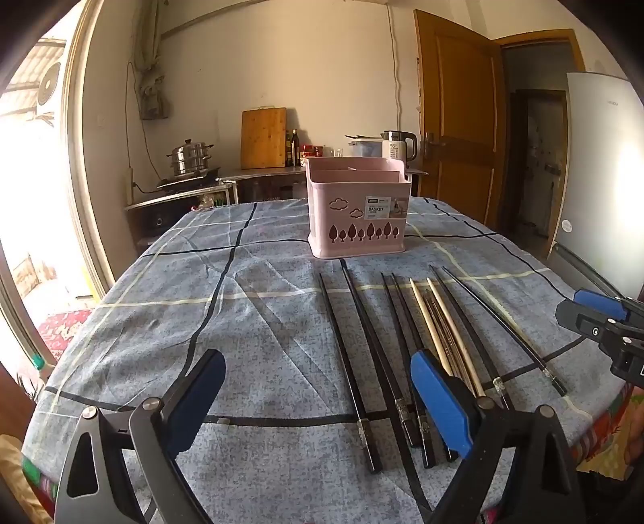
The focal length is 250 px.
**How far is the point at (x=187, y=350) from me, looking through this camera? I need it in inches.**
7.9 inches

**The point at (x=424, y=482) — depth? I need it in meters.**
0.103 meters

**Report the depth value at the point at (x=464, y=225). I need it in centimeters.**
48.3 centimeters

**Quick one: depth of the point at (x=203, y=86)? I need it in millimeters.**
1204 millimeters

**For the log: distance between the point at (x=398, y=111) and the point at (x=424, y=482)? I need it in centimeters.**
200.2 centimeters

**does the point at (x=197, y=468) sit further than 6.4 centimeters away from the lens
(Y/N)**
Y

